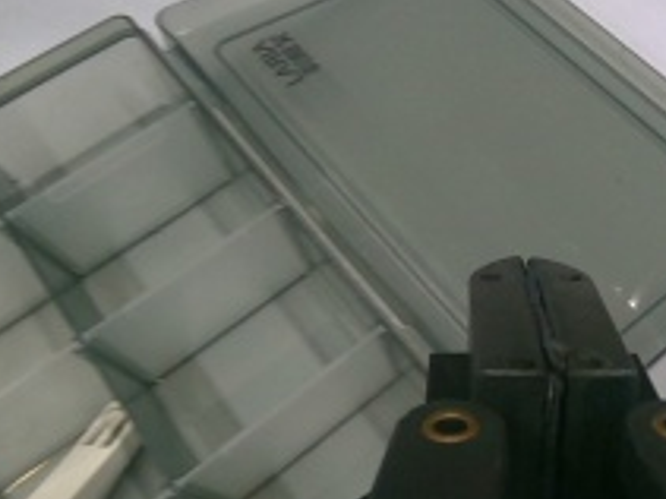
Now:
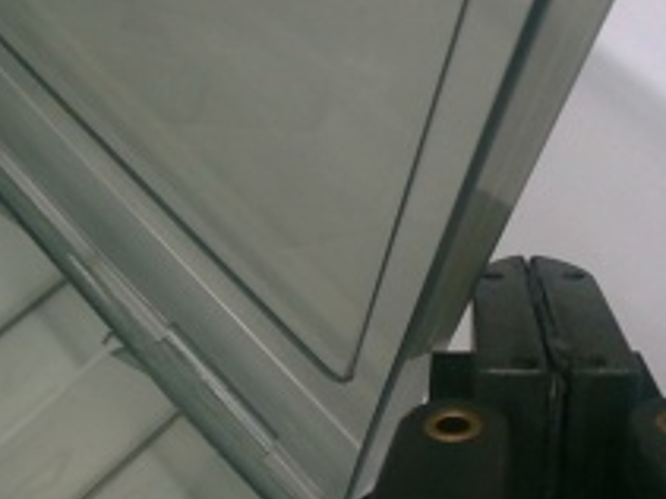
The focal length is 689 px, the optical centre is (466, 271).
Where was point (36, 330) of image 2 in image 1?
[275, 314]
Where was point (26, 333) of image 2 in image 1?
[268, 316]
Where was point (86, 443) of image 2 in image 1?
[337, 397]
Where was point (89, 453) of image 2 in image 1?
[335, 405]
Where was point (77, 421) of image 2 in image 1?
[341, 379]
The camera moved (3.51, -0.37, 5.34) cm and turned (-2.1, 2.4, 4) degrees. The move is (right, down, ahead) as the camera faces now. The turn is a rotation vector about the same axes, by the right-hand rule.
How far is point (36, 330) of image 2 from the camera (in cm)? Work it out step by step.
Match in image 1: (275, 314)
Lens distortion: small
With the camera's turn undone = (275, 314) rotated by (2.1, -2.4, -4) degrees = (247, 303)
Shift in x = 247 - 36 = 211 px
Pixels from centre = 247 - 466 = -219 px
Depth = (focal length * move right - pixels from centre * move ahead) / shift = (689 * 3.51 - (-219) * 5.34) / 211 = (2418.39 - (-1169.46)) / 211 = 3587.85 / 211 = 17.0 cm
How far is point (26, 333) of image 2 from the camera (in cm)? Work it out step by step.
Match in image 1: (268, 316)
Lens distortion: small
With the camera's turn undone = (268, 316) rotated by (2.1, -2.4, -4) degrees = (240, 306)
Shift in x = 240 - 26 = 214 px
Pixels from centre = 240 - 466 = -226 px
Depth = (focal length * move right - pixels from centre * move ahead) / shift = (689 * 3.51 - (-226) * 5.34) / 214 = (2418.39 - (-1206.84)) / 214 = 3625.23 / 214 = 16.9 cm
